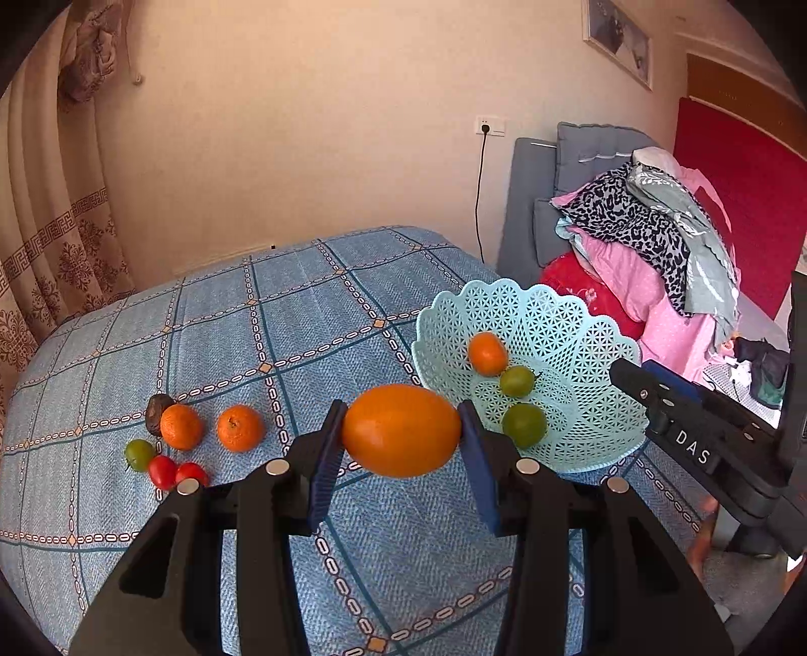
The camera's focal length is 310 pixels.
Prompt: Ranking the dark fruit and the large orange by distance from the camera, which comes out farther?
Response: The dark fruit.

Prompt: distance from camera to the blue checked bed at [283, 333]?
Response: Around 12.8 in.

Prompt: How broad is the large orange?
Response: Around 1.7 in.

